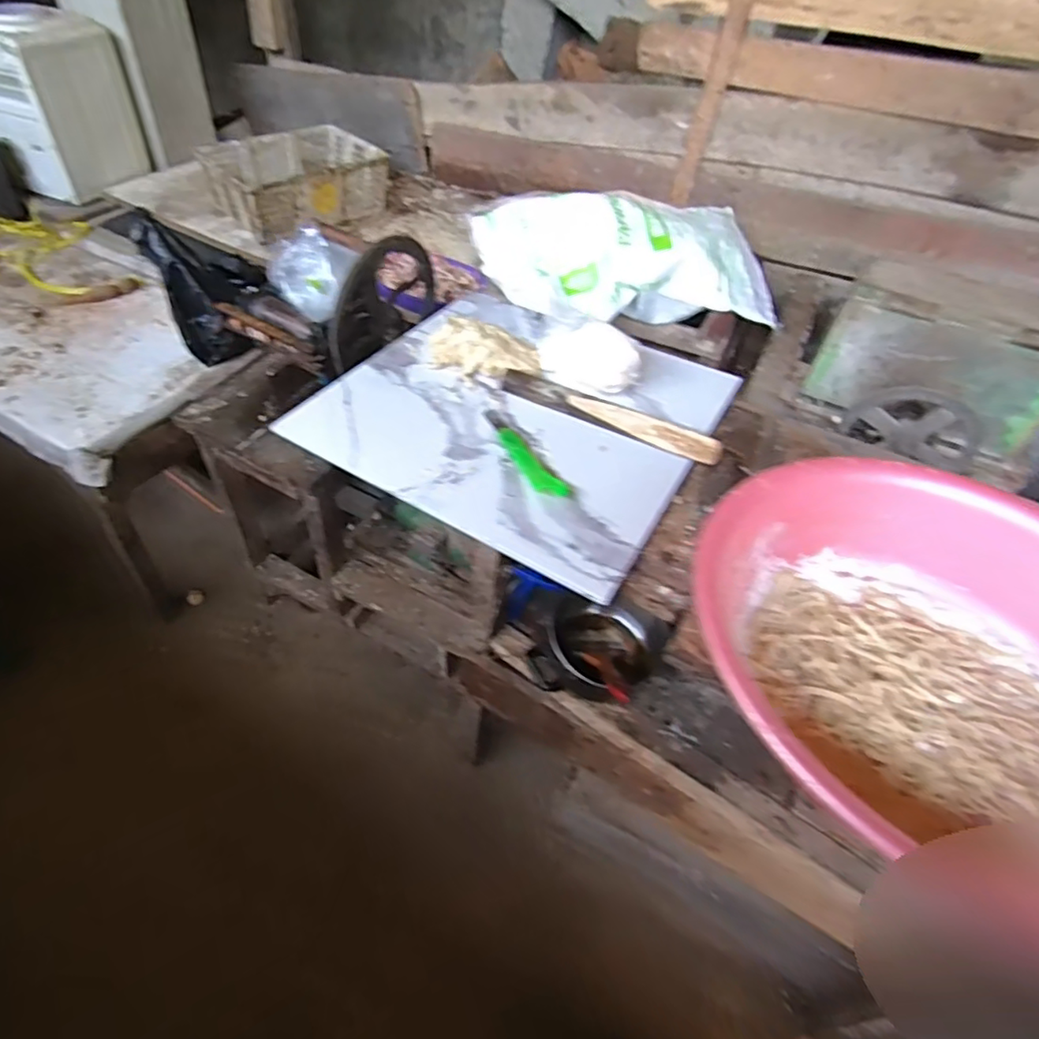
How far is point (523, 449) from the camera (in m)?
0.77
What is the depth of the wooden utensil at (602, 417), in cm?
80.4
